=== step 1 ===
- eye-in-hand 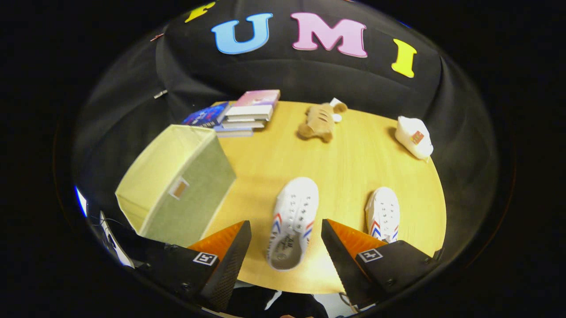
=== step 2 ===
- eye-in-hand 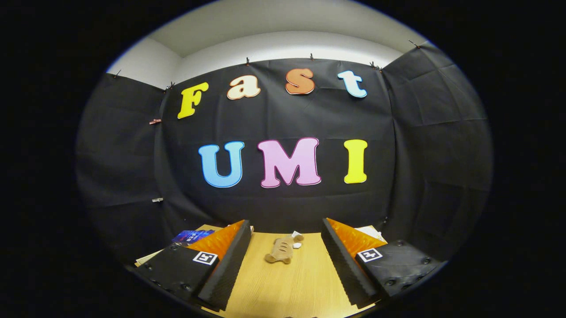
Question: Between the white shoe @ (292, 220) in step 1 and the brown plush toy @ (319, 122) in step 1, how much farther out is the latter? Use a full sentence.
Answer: The brown plush toy @ (319, 122) in step 1 is more remote from the camera than the white shoe @ (292, 220) in step 1 by 21.3 centimetres.

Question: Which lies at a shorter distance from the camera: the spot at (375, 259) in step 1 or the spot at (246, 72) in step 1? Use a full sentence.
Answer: From the camera's viewpoint, the closer of the spot at (375, 259) in step 1 and the spot at (246, 72) in step 1 is the spot at (375, 259) in step 1.

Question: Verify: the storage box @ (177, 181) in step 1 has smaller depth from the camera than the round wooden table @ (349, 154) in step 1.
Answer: Yep.

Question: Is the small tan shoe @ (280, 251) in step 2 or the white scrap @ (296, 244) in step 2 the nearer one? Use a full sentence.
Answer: The small tan shoe @ (280, 251) in step 2 and the white scrap @ (296, 244) in step 2 differ in depth, and the closer of them is the small tan shoe.

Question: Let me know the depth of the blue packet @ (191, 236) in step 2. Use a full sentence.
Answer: In camera coordinates, the blue packet @ (191, 236) in step 2 has a depth of 60.9 centimetres.

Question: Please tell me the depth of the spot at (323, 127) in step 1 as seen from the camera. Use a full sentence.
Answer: From the lens, the spot at (323, 127) in step 1 is about 45.5 centimetres away.

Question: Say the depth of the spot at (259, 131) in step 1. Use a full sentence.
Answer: Measured from the camera, the spot at (259, 131) in step 1 is 54.0 centimetres away.

